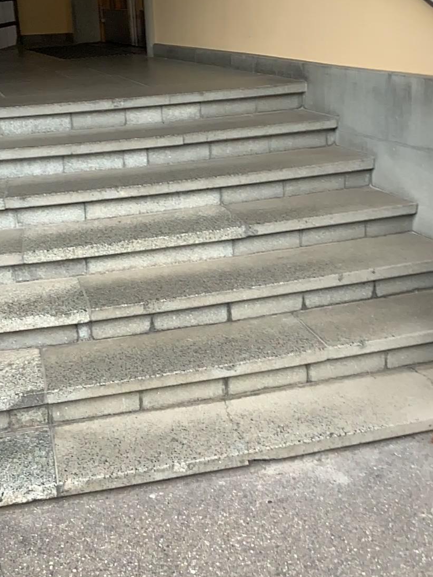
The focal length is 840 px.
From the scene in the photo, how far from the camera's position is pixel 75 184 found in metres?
3.63

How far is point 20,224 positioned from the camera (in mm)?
3405

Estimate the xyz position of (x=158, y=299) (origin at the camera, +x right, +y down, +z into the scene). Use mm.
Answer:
(-221, 41, 3202)

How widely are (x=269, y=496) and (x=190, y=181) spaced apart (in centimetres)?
166

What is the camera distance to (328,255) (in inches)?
135

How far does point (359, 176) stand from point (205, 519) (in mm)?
2013

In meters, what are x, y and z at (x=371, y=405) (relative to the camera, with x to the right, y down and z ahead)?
(0.52, 0.39, 2.85)

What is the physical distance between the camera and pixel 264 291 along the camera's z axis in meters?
3.26

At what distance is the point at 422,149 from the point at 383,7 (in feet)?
2.22

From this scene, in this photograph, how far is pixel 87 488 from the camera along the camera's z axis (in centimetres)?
252

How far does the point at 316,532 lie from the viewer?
7.73 ft

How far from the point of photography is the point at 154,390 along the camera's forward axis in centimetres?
288

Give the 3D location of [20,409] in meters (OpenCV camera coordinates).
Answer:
(-0.65, 0.40, 2.77)

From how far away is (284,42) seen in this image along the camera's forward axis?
4.52 metres

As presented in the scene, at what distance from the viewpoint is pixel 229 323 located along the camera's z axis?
123 inches
